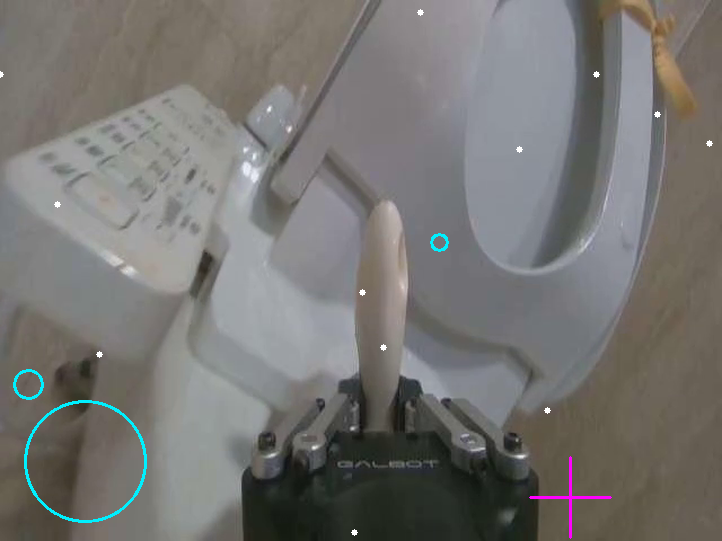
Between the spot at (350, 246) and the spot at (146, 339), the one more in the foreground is the spot at (146, 339).
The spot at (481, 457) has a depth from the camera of 113 mm.
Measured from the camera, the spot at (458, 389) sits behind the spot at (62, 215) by 288 mm.
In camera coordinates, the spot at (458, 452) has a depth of 115 mm.
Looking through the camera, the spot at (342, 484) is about 110 mm away.
